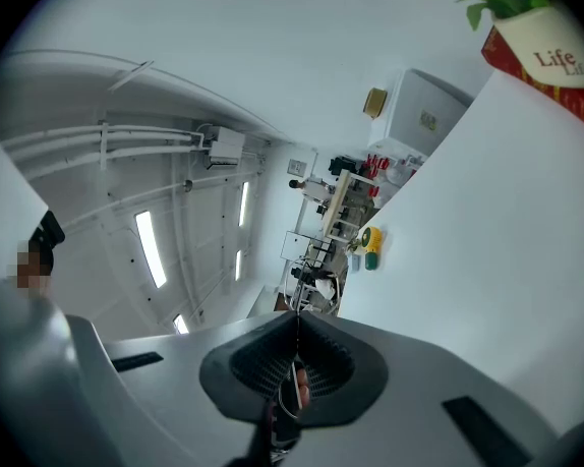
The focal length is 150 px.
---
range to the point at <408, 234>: 38.4 cm
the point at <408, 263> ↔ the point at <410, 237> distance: 8.5 cm
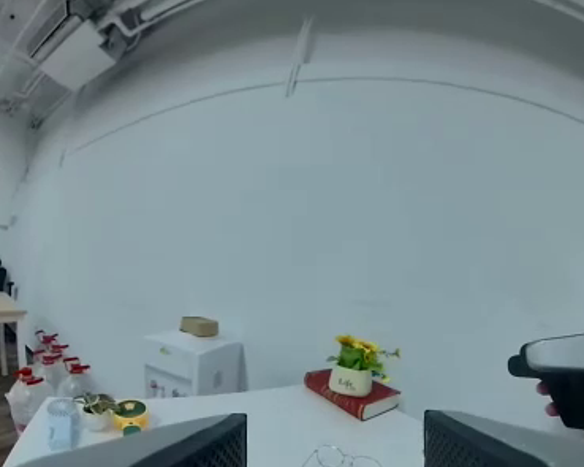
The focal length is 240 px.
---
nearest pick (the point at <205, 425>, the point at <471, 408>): The point at <205, 425>
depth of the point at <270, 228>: 111.4 cm
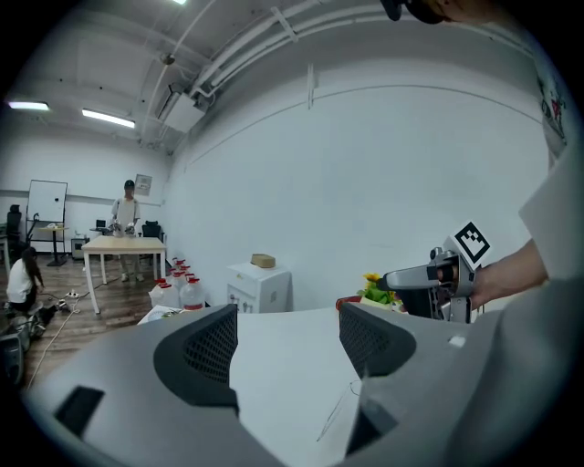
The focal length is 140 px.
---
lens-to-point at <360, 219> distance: 70.9 cm
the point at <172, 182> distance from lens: 287.2 cm
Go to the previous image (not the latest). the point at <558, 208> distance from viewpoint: 67.4 cm
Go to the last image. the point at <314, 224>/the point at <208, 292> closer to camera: The point at <314, 224>
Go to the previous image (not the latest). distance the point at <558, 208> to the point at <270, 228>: 132.0 cm
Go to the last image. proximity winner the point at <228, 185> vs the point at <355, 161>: The point at <355, 161>
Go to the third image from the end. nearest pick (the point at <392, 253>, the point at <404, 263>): The point at <404, 263>
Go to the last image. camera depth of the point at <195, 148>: 210.8 cm
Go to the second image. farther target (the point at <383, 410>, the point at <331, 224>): The point at <331, 224>
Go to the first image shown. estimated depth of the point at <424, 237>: 30.8 cm
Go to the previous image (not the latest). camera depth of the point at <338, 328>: 89.6 cm
